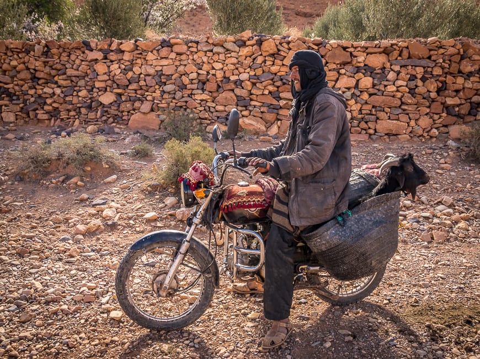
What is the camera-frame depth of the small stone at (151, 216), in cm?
454.3
